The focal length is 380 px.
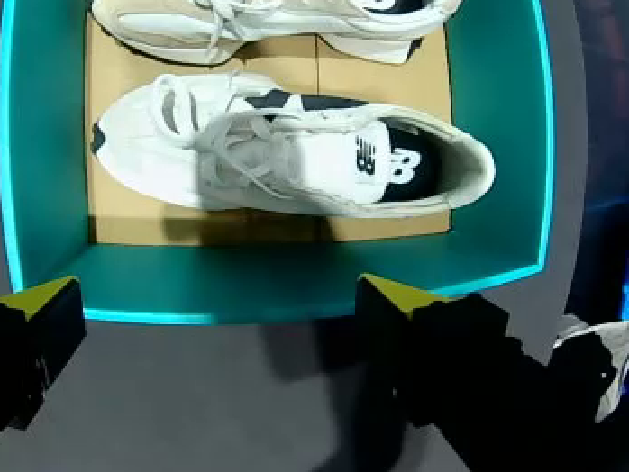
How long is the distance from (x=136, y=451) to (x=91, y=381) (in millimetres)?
118

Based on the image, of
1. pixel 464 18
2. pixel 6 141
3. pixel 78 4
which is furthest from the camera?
pixel 464 18

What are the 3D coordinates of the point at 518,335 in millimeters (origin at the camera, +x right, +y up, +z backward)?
(298, -157, -484)

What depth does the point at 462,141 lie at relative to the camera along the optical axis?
257 mm

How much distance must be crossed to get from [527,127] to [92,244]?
1.250 ft

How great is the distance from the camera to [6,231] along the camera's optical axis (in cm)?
16.4

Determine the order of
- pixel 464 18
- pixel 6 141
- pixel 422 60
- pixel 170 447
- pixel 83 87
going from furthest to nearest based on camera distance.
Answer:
pixel 170 447
pixel 422 60
pixel 464 18
pixel 83 87
pixel 6 141

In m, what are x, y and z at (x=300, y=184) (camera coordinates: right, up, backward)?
(-0.009, 0.033, -0.245)

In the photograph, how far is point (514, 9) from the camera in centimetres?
24.1

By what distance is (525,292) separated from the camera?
1.521ft

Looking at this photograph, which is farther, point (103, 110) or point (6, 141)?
point (103, 110)

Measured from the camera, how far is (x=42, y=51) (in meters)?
0.18

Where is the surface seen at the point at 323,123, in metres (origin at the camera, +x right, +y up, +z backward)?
(0.007, 0.070, -0.235)

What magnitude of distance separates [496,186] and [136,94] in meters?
0.30

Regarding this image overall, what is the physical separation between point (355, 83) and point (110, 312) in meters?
0.27

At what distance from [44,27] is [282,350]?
357 mm

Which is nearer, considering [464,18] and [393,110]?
[393,110]

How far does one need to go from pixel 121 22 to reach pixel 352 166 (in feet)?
0.63

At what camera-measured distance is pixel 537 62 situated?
23.5 cm

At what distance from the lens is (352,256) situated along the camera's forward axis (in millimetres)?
319

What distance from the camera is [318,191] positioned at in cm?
24.8

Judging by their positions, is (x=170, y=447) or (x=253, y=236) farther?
(x=170, y=447)

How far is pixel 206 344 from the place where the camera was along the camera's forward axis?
1.186 feet
